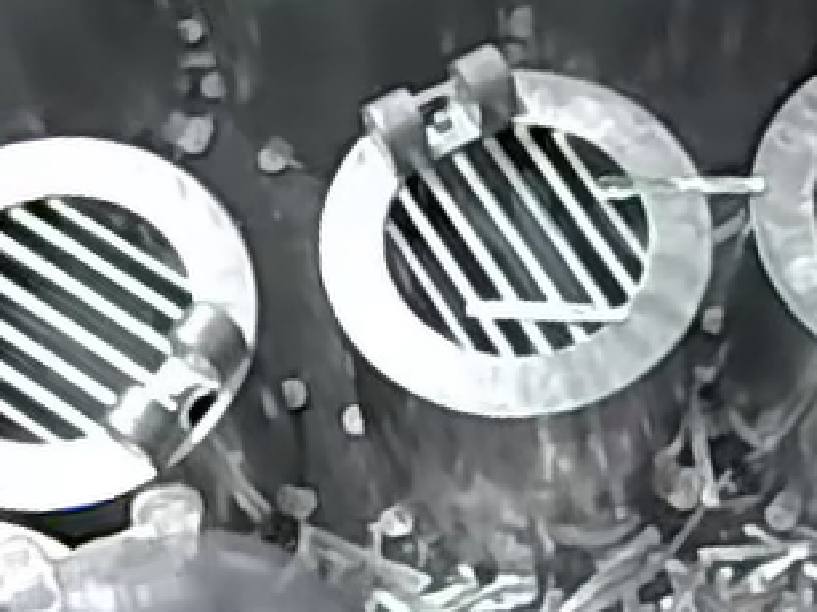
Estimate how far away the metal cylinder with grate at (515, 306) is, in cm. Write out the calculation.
Opposite edges: (496, 48), (499, 567)
Physical size ≈ 12.9 cm
Size in the image = √((499 − 496)² + (567 − 48)²) = 519 px
Focal length ≈ 1670 px
Distance from the camera = focal length × physical size ÷ size in the image = 1670 × 12.9 ÷ 519 = 41.5 cm
